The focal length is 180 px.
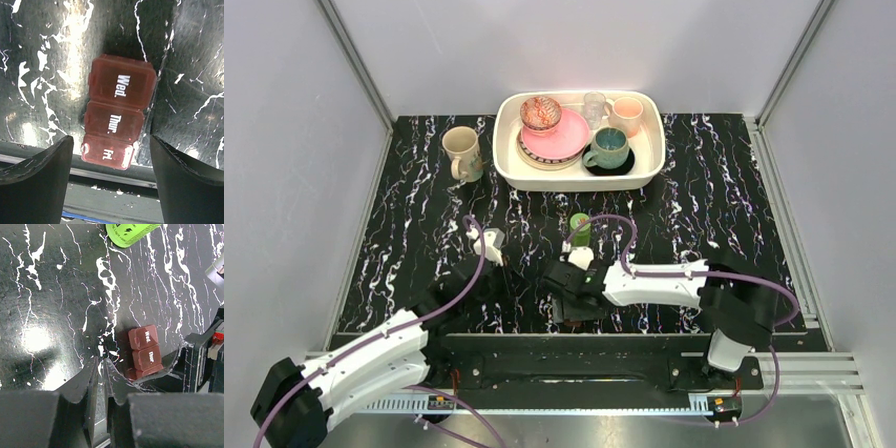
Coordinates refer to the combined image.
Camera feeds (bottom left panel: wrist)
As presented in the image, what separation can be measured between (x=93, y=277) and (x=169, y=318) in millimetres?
149

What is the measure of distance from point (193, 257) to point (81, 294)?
249mm

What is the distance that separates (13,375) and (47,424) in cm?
15.8

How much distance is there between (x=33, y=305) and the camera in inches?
7.37

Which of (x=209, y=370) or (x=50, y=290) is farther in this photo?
(x=50, y=290)

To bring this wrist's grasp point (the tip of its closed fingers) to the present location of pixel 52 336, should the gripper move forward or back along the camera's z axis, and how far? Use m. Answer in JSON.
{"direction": "forward", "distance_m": 0.049}

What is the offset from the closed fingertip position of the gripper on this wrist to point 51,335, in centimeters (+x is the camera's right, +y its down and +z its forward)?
(-5.7, -2.1, 4.8)

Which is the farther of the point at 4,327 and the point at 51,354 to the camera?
the point at 51,354

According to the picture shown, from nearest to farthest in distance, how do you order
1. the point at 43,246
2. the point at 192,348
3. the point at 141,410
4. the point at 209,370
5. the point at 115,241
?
the point at 141,410
the point at 192,348
the point at 209,370
the point at 43,246
the point at 115,241

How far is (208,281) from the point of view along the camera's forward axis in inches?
14.70

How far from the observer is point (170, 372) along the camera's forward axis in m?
0.17

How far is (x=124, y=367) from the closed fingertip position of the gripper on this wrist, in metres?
0.11

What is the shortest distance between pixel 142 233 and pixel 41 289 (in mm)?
136

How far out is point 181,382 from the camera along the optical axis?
6.98 inches

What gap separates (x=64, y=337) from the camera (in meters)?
0.20

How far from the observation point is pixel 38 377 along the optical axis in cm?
18.8

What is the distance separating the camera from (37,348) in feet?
0.62

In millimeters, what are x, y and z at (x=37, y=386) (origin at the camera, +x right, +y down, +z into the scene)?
(-79, 54, 187)

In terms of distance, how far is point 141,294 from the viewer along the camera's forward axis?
27.3 cm

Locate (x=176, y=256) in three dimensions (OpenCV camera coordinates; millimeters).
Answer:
(111, -137, 319)

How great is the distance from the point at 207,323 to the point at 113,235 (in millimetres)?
254

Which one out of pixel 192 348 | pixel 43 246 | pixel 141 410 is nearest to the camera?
pixel 141 410

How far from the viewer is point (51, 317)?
0.648 ft

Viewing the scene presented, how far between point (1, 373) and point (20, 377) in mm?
19

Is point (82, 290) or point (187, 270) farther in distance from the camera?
point (187, 270)

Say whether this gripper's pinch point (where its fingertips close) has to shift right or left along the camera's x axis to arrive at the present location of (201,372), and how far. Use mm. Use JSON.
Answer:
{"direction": "right", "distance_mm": 84}

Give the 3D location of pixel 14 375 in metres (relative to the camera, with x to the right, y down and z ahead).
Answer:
(-0.097, 0.039, 0.175)
